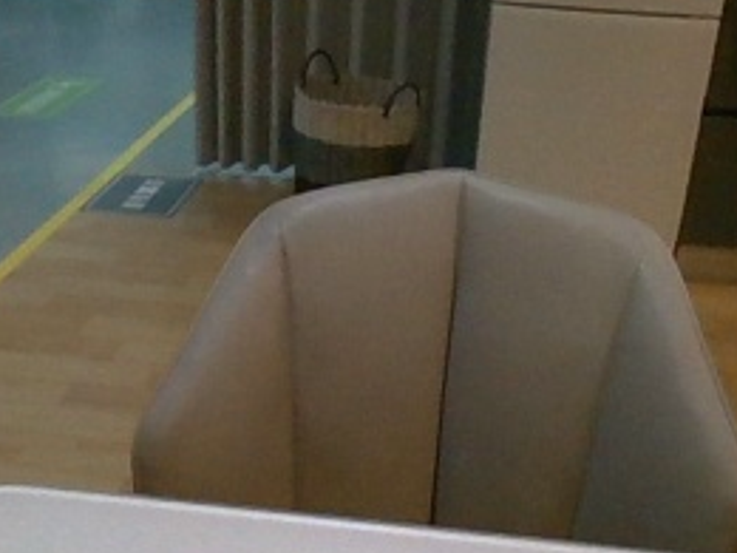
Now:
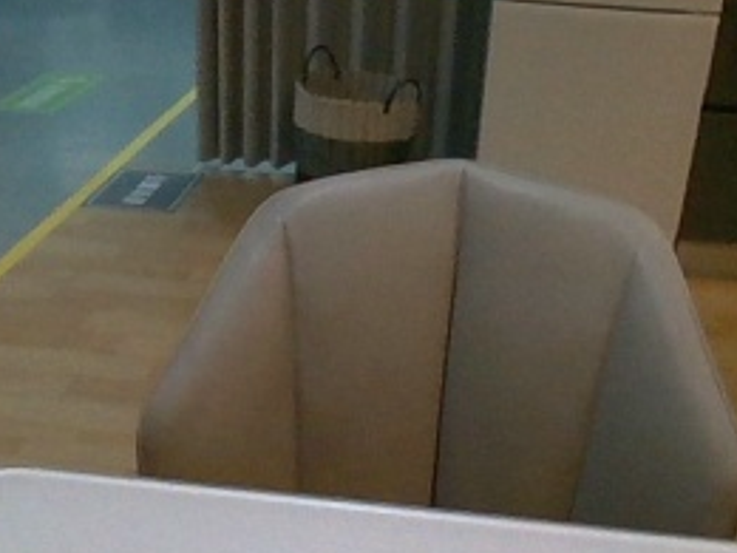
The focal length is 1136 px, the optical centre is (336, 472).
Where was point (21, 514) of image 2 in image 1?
[15, 532]
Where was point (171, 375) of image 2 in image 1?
[167, 389]
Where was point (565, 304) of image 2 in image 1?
[566, 317]
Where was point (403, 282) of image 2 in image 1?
[402, 294]
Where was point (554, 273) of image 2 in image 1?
[554, 286]
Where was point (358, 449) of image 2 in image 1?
[357, 463]
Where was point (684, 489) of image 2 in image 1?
[687, 504]
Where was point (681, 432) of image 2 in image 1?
[684, 447]
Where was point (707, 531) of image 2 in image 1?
[711, 549]
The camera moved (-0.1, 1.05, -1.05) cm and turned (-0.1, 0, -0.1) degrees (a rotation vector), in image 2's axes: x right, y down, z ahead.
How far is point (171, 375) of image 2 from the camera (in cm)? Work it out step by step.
In image 1: (167, 389)
Lens distortion: small
With the camera's turn undone = (167, 389) rotated by (0.1, 0, 0.1) degrees = (167, 387)
Shift in y = 387 − 375 = 12 px
Pixels from centre = 387 − 472 = -85 px
Depth = (focal length × move down − pixels from centre × move ahead) / shift = (1136 × 1.05 − (-85) × (-1.05)) / 12 = (1192.8 − 89.25) / 12 = 1103.55 / 12 = 92.0 cm
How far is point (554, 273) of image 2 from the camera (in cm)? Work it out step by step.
In image 1: (554, 286)
Lens distortion: small
With the camera's turn undone = (554, 286) rotated by (0.1, 0, 0.1) degrees = (554, 284)
Shift in y = 284 − 273 = 11 px
Pixels from centre = 284 − 472 = -188 px
Depth = (focal length × move down − pixels from centre × move ahead) / shift = (1136 × 1.05 − (-188) × (-1.05)) / 11 = (1192.8 − 197.4) / 11 = 995.4 / 11 = 90.5 cm
